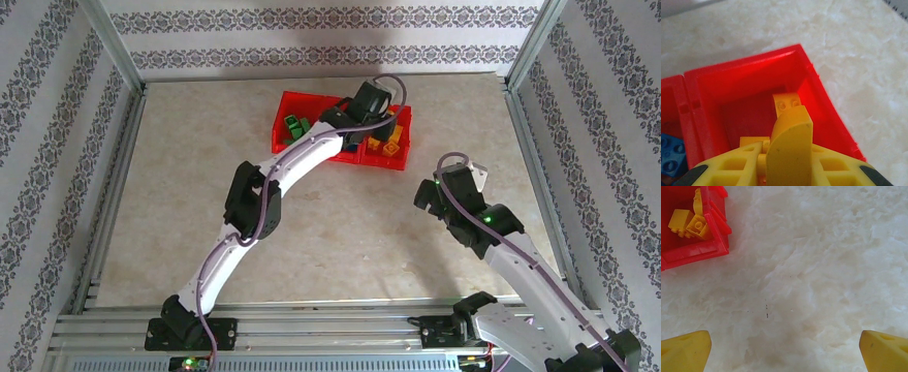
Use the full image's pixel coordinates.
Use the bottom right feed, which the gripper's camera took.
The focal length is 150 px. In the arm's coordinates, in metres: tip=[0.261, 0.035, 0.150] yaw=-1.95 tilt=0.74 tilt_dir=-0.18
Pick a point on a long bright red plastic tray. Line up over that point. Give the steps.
Long bright red plastic tray: at (696, 252)
Spot straight below the gripper: (801, 329)
Gap right in the picture ≈ -0.164 m
Gap up in the picture ≈ 0.120 m
Picture right, in the arm's axes = (cos(yaw), sin(yaw)) = (cos(-1.95), sin(-1.95)) = (-0.370, -0.929)
Picture up, in the arm's axes = (-sin(yaw), cos(yaw)) = (0.929, -0.370)
Move = gap right * picture right + gap up * picture up = -0.164 * (-0.370, -0.929) + 0.120 * (0.929, -0.370) = (0.172, 0.108) m
New position = tip + move = (0.261, 0.035) + (0.172, 0.108) = (0.433, 0.143) m
Length of the move = sqrt(0.172^2 + 0.108^2) = 0.203 m
Lined up already (within 0.02 m)? 0.203 >= 0.02, so no
